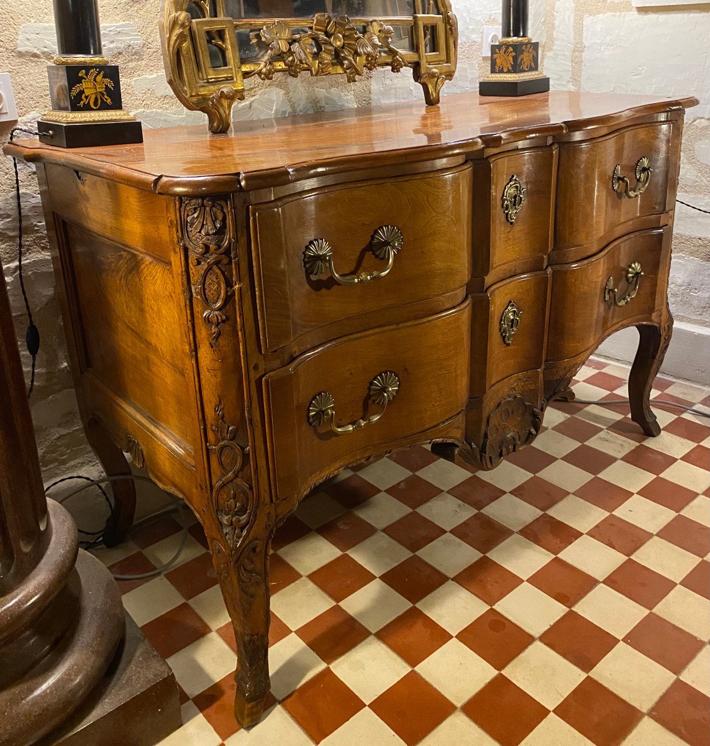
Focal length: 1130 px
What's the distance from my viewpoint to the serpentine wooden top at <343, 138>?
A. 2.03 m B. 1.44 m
A. 2.03 m
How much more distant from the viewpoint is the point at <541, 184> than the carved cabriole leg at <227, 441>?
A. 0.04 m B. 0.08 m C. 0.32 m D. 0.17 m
C. 0.32 m
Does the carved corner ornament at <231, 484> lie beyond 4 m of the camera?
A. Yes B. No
B. No
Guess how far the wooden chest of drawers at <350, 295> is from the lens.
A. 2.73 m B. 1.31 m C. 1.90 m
C. 1.90 m
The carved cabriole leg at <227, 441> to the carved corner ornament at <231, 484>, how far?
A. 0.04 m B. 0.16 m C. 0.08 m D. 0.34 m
C. 0.08 m
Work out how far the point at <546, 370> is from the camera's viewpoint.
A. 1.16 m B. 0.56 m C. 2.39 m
C. 2.39 m
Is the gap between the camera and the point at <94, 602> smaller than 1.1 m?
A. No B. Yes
A. No
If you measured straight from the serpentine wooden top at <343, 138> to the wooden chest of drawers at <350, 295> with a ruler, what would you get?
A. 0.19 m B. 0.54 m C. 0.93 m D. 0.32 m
D. 0.32 m
